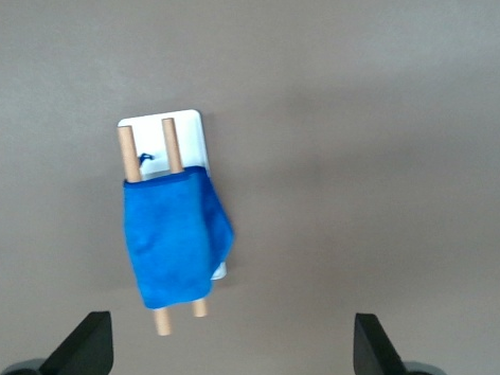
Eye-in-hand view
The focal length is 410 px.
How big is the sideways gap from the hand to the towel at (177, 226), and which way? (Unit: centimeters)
8.0 to the left
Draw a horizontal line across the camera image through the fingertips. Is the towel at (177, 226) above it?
yes
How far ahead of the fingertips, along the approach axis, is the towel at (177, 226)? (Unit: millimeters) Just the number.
284
